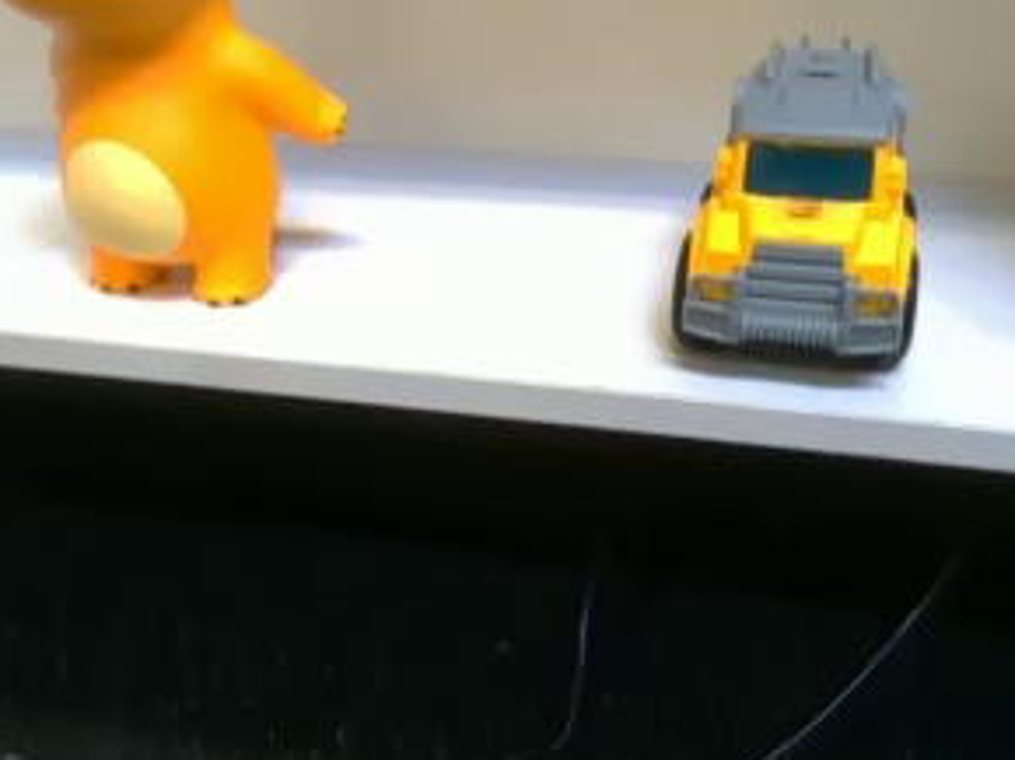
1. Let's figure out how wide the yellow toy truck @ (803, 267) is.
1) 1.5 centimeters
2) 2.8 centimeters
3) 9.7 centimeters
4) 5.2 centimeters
4
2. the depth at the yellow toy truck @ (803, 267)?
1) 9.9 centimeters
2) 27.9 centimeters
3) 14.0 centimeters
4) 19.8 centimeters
2
